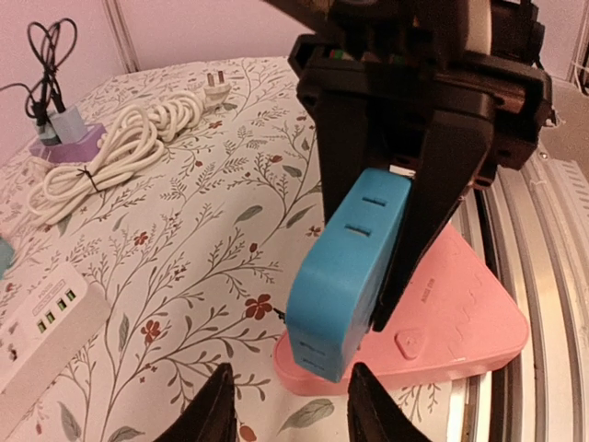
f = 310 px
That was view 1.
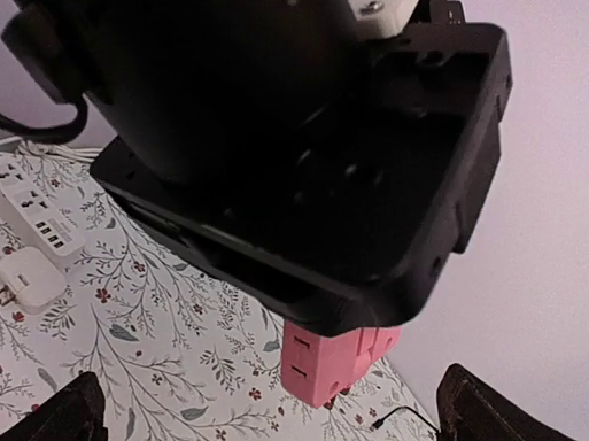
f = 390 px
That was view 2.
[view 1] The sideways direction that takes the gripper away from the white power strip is right.
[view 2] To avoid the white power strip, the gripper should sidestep right.
